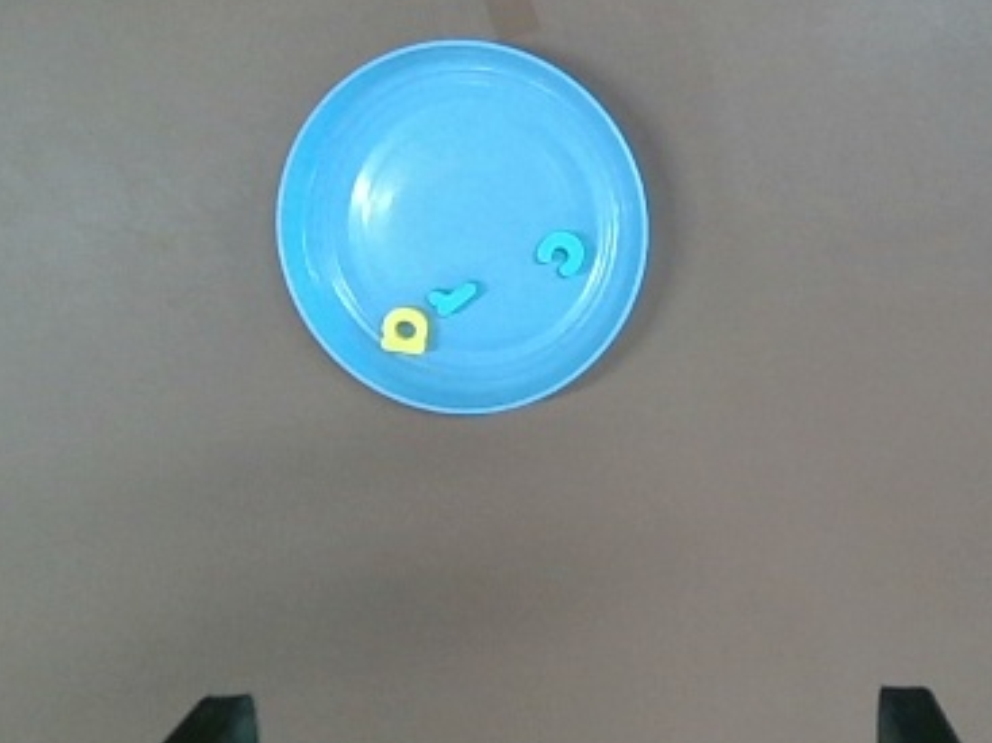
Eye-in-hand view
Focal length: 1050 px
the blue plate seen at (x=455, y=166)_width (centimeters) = 19.6
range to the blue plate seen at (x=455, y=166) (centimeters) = 56.6
